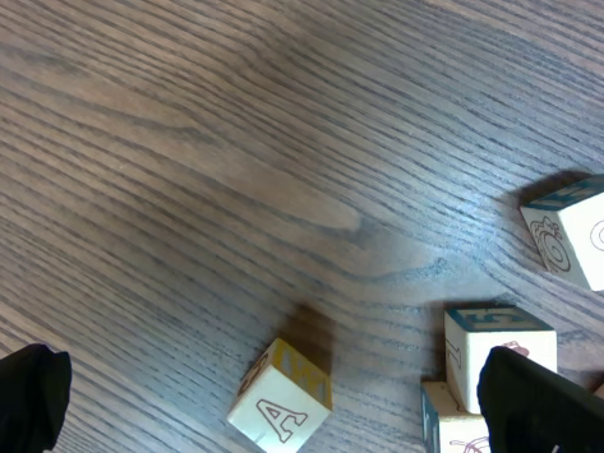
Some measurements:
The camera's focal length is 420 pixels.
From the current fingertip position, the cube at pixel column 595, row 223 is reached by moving 0.113 metres to the right, 0.012 metres up and 0.053 metres forward.
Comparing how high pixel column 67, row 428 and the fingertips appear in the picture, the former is lower.
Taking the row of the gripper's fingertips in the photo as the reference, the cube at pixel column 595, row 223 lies above it.
